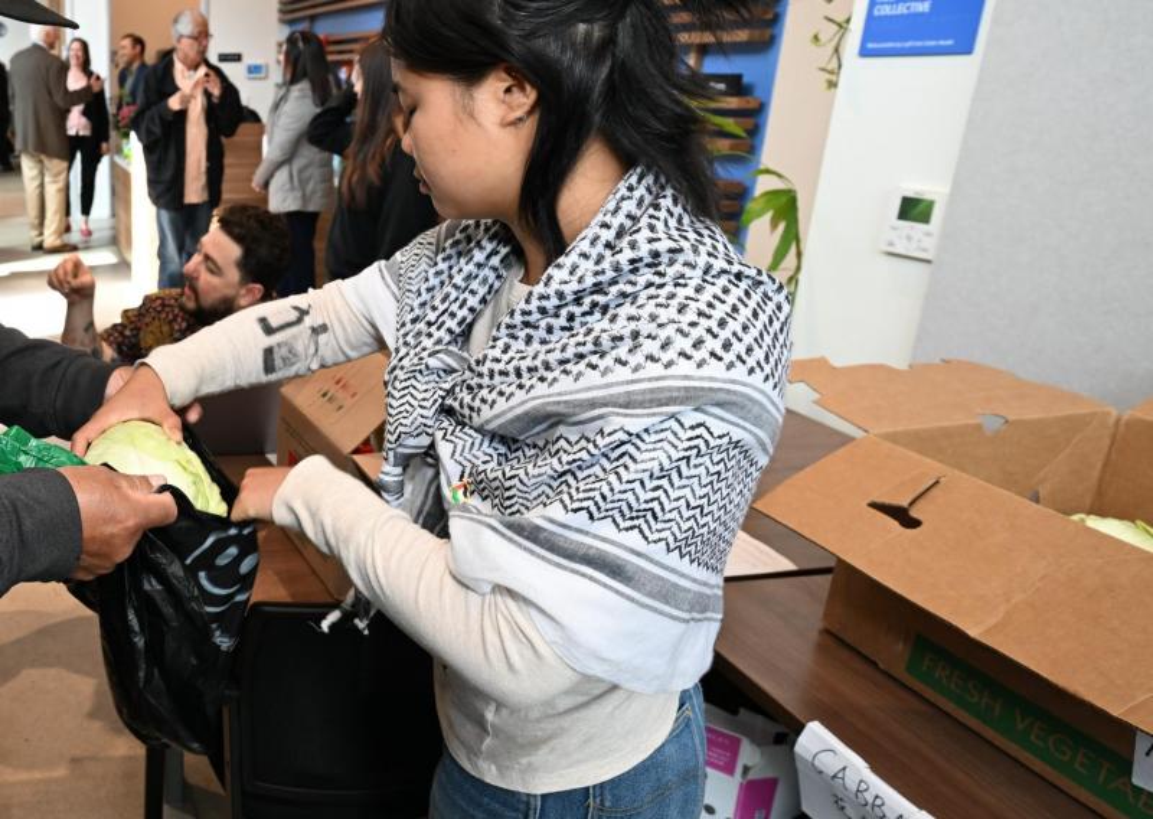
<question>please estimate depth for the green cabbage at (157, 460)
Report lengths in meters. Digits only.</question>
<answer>1.480</answer>
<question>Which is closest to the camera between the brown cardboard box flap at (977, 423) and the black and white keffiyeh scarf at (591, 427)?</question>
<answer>black and white keffiyeh scarf</answer>
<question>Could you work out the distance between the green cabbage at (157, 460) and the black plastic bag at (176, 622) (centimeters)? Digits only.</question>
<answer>17.1</answer>
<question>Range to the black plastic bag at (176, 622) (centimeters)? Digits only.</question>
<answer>146.2</answer>
